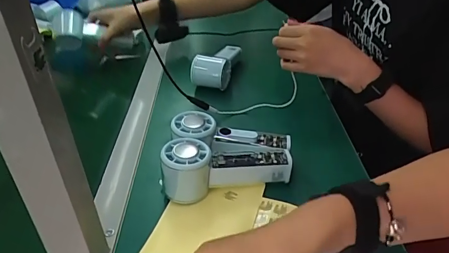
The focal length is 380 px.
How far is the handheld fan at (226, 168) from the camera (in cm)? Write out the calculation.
Opposite edges: (161, 169), (292, 169)
Real span ≈ 15.8 cm
Span in the image = 292 - 161 = 131 px
Distance = focal length · real span / span in the image = 380 · 15.8 / 131 = 45.8 cm
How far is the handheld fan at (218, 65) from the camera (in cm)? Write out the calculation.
Opposite edges: (191, 62), (238, 61)
Real span ≈ 8.7 cm
Span in the image = √((238 - 191)² + (62 - 61)²) = 47 px
Distance = focal length · real span / span in the image = 380 · 8.7 / 47 = 70.3 cm
